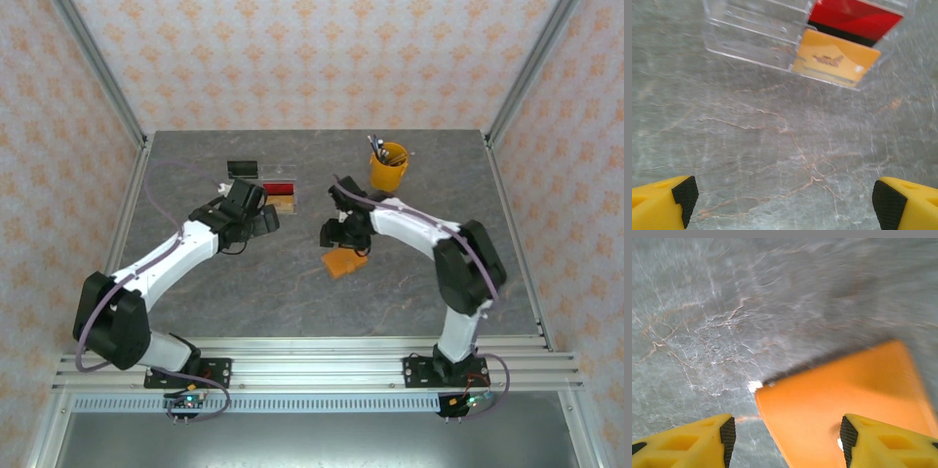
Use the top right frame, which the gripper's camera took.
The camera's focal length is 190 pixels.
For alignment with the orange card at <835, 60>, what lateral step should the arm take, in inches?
2.2 in to the right.

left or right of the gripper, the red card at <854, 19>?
Right.

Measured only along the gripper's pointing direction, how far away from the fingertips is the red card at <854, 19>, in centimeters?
14.5 cm.

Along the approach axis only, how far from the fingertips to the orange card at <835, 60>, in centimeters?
15.1 cm.

